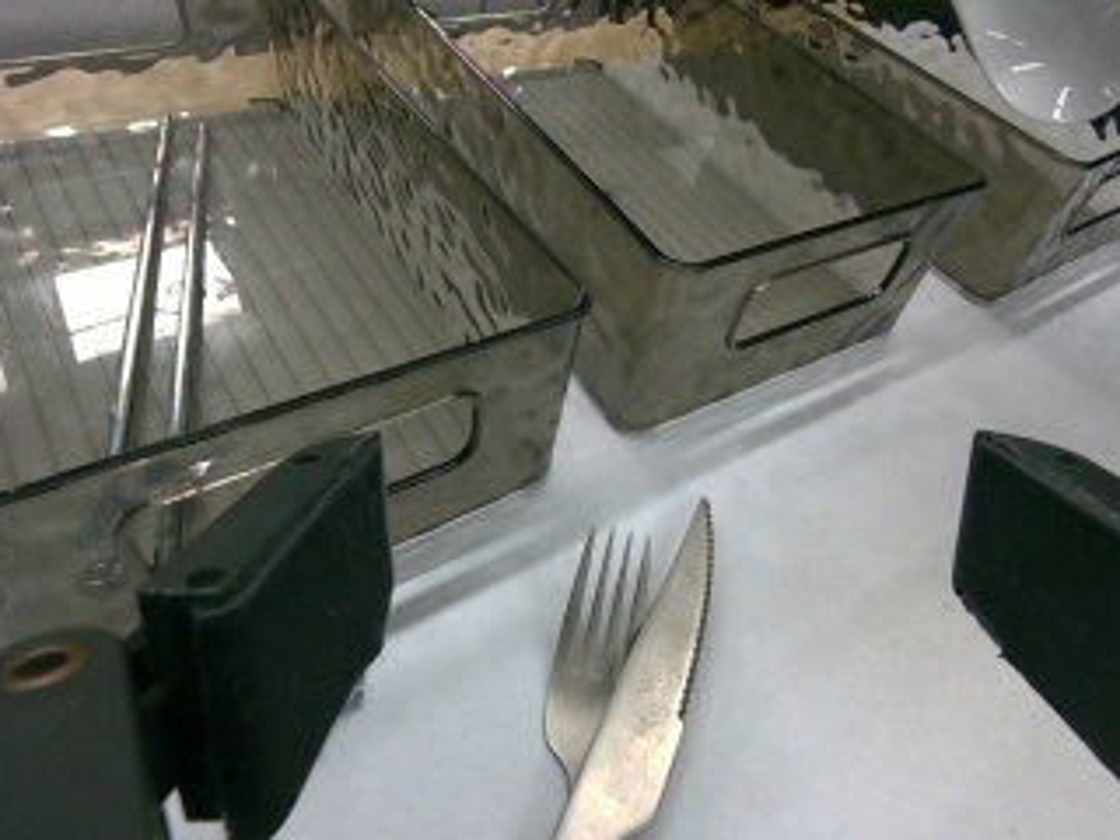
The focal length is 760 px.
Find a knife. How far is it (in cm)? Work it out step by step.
Position in the image: (635, 750)
Edges: (624, 667), (686, 691)
Span in the image = sqrt((686 - 624)^2 + (691 - 667)^2) = 66 px
Actual span: about 1.7 cm
Distance = focal length * actual span / span in the image = 760 * 1.7 / 66 = 19.6 cm
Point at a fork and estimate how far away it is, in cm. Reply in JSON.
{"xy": [603, 621], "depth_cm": 22.1}
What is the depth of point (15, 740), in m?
0.052
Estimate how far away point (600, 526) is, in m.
0.244
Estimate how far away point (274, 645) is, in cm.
6.8
